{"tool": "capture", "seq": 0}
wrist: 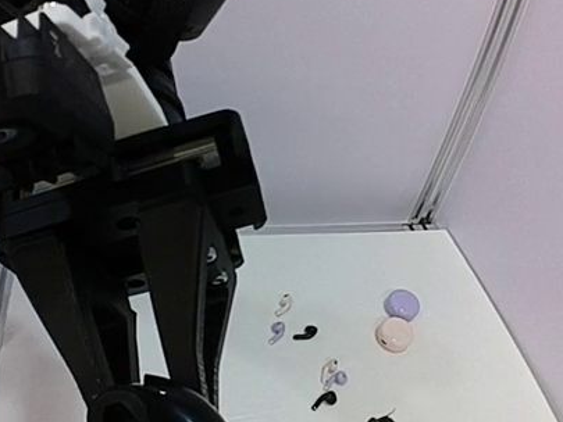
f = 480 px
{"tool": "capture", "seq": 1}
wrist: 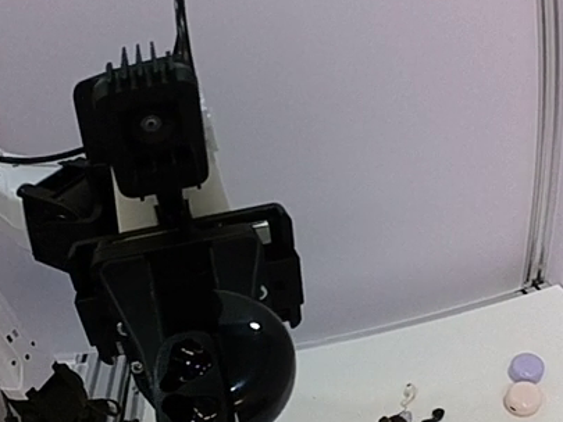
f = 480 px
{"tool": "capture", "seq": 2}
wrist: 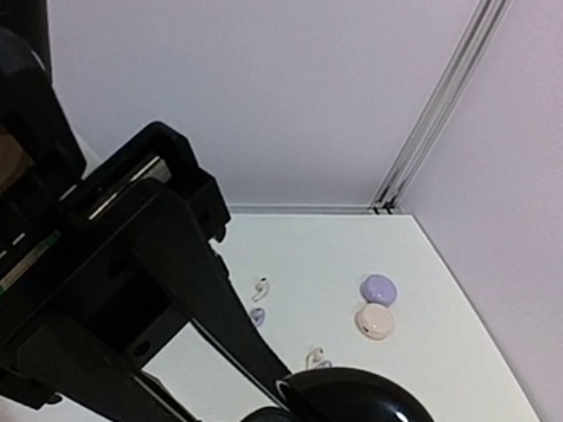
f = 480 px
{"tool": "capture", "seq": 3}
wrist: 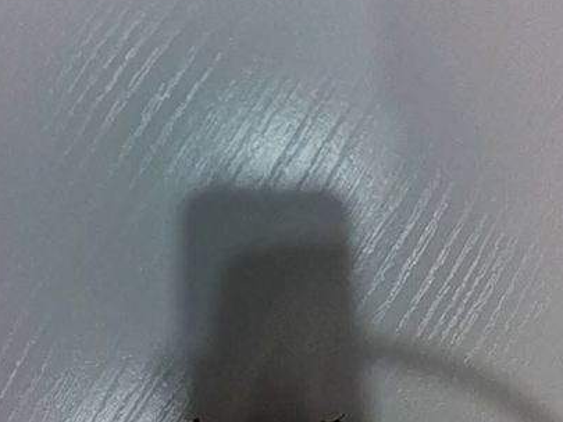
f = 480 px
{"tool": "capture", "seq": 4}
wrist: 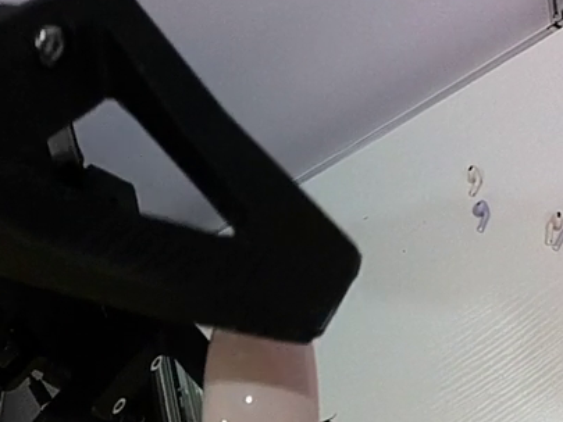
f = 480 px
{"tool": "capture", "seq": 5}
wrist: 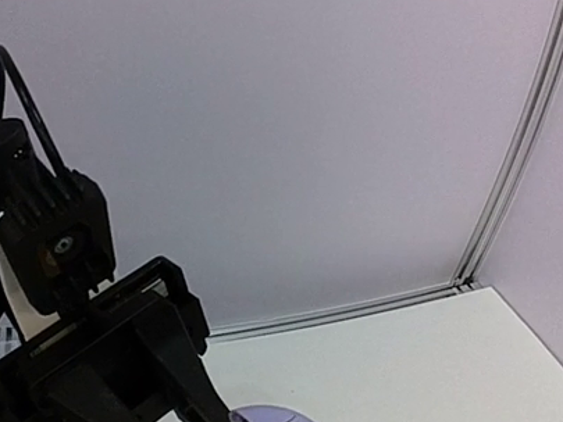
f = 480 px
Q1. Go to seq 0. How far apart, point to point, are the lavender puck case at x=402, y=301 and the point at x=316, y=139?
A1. 271 mm.

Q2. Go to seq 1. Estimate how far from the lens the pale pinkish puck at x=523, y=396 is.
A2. 522 mm.

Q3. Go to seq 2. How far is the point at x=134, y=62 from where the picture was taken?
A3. 523 mm.

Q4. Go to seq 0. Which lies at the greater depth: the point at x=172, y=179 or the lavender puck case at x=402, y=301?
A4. The lavender puck case at x=402, y=301.

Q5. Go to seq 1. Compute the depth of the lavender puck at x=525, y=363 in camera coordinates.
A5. 568 mm.

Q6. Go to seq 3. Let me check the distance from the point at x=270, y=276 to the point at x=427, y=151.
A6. 44 mm.

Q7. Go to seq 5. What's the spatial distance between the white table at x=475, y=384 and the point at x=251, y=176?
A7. 443 mm.

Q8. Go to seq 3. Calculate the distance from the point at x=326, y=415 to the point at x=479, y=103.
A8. 78 mm.

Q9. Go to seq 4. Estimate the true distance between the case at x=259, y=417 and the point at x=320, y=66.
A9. 548 mm.

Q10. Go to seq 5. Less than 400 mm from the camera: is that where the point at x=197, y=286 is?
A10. No.

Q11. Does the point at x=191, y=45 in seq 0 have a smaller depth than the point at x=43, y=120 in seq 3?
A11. No.

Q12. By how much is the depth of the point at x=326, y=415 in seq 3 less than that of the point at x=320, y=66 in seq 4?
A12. 472 mm.

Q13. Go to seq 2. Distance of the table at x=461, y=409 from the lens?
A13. 531 mm.

